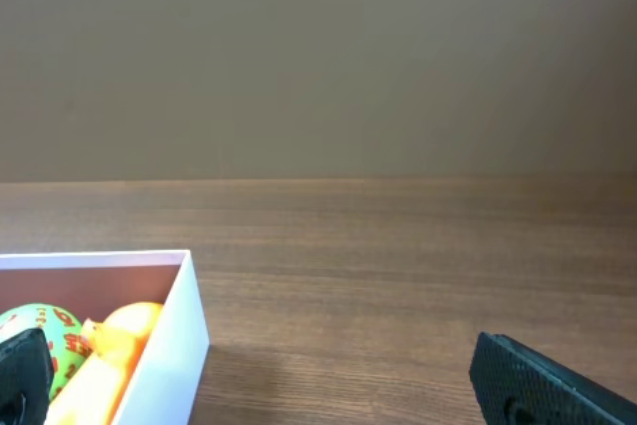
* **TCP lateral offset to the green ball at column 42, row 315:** 0.144 metres left
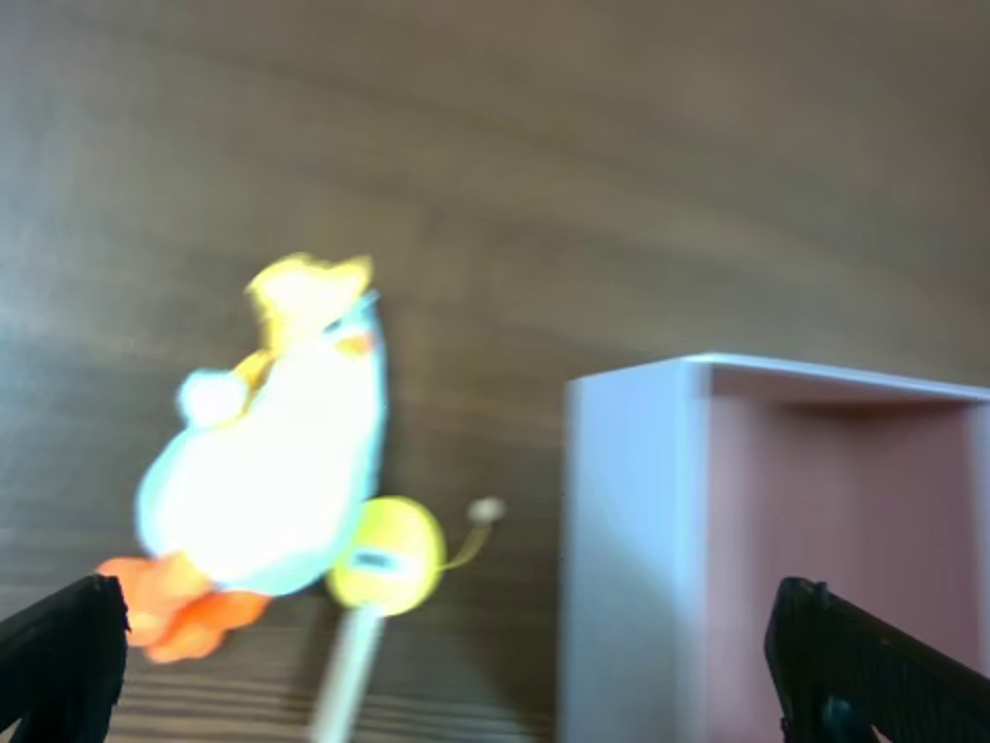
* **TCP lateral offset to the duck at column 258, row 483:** 0.063 metres left
